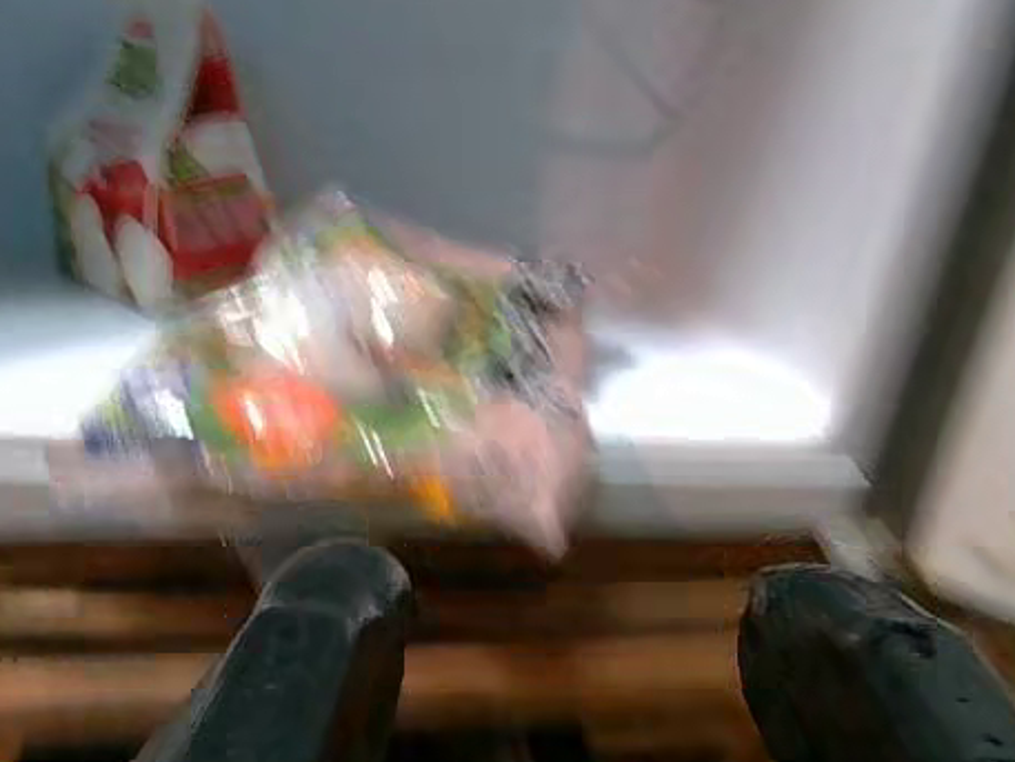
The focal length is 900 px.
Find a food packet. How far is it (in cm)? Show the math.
Position in the image: (385, 365)
Edge pixels: (164, 326), (581, 394)
Span in the image = √((581 − 164)² + (394 − 326)²) = 423 px
Real span ≈ 11.4 cm
Depth = focal length × real span ÷ span in the image = 900 × 11.4 ÷ 423 = 24.3 cm
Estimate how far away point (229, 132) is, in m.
0.32
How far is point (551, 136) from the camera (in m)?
0.41
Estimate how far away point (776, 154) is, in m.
0.34
